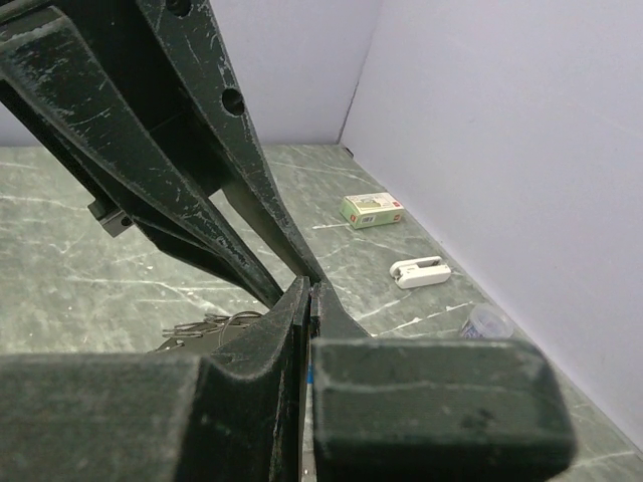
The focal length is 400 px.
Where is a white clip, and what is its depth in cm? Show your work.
Pixel: (423, 271)
Opposite edges: (418, 258), (422, 286)
Size in the image = √((422 - 418)² + (286 - 258)²) = 28 px
True size ≈ 4.5 cm
Distance = focal length × true size / size in the image = 400 × 4.5 / 28 = 64.3 cm
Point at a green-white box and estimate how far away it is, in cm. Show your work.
Pixel: (365, 210)
Opposite edges: (341, 213), (403, 207)
Size in the image = √((403 - 341)² + (213 - 207)²) = 62 px
True size ≈ 12.0 cm
Distance = focal length × true size / size in the image = 400 × 12.0 / 62 = 77.4 cm
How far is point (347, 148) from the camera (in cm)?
97.5
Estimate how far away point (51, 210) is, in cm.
54.4
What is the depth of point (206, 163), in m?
0.170
